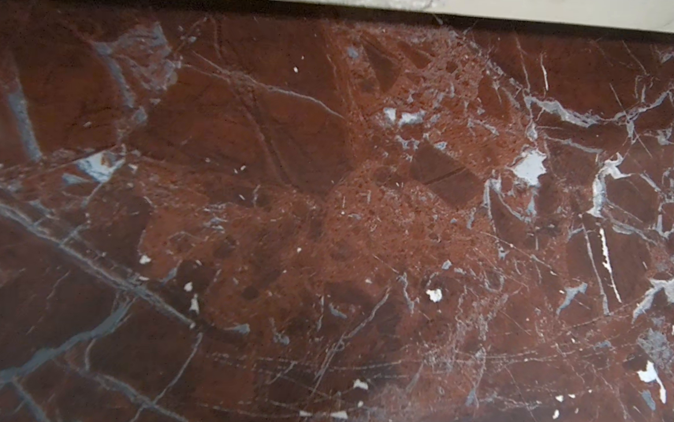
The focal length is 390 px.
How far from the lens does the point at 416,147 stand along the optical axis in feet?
0.54

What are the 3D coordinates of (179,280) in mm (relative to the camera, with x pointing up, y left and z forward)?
(-21, 50, 130)

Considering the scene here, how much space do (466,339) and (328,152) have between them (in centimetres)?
8.7

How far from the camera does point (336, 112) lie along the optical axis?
161 mm

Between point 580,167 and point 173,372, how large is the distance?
0.632 feet

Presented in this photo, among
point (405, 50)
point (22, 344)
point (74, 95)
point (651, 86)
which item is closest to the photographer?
point (22, 344)

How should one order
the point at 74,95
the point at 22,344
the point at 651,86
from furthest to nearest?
the point at 651,86
the point at 74,95
the point at 22,344

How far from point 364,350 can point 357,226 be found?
0.04 m

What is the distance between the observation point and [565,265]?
165 mm

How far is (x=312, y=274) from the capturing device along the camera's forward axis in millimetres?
139

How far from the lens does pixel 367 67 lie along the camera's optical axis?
0.561 feet

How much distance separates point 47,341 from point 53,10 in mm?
105

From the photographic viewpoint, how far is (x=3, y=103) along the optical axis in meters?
0.13

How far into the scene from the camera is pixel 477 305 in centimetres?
15.0

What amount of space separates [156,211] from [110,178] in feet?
0.06

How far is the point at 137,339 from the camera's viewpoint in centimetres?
12.2

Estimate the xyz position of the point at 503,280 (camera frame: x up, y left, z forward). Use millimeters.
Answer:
(-27, -70, 156)

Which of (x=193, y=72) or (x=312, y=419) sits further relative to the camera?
(x=193, y=72)

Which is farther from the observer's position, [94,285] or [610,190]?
[610,190]

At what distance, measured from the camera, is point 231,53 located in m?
0.16

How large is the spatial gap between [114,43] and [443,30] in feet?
0.46

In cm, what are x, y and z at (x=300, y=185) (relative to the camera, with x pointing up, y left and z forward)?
(0.9, 1.3, 14.8)

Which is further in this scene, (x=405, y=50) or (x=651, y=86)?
(x=651, y=86)
